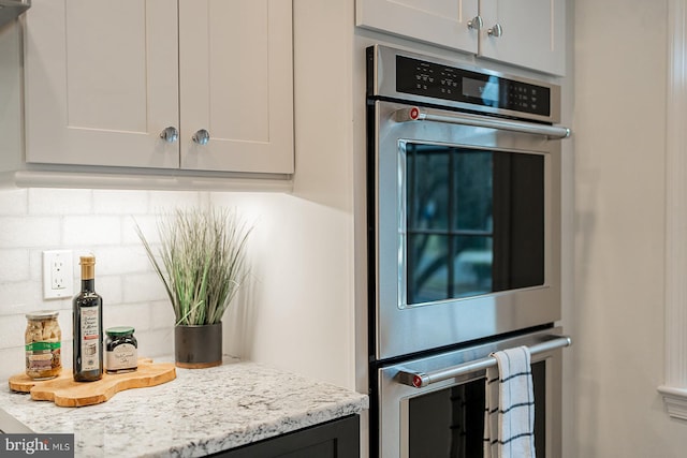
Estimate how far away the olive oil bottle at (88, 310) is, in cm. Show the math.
Endpoints: (88, 255), (88, 381)
Real size ≈ 29.3 cm
Size in the image = 381 - 255 = 126 px
Focal length ≈ 650 px
Depth = focal length × real size / size in the image = 650 × 29.3 / 126 = 151.2 cm
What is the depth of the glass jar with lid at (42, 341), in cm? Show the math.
Endpoints: (43, 311), (42, 379)
Real size ≈ 16.0 cm
Size in the image = √((43 - 42)² + (379 - 311)²) = 68 px
Depth = focal length × real size / size in the image = 650 × 16.0 / 68 = 152.9 cm
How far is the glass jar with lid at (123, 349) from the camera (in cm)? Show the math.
Endpoints: (122, 326), (121, 372)
Real size ≈ 11.2 cm
Size in the image = √((122 - 121)² + (372 - 326)²) = 46 px
Depth = focal length × real size / size in the image = 650 × 11.2 / 46 = 158.3 cm
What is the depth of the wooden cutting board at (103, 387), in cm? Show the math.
Endpoints: (11, 391), (176, 371)
Real size ≈ 38.0 cm
Size in the image = √((176 - 11)² + (391 - 371)²) = 166 px
Depth = focal length × real size / size in the image = 650 × 38.0 / 166 = 148.8 cm
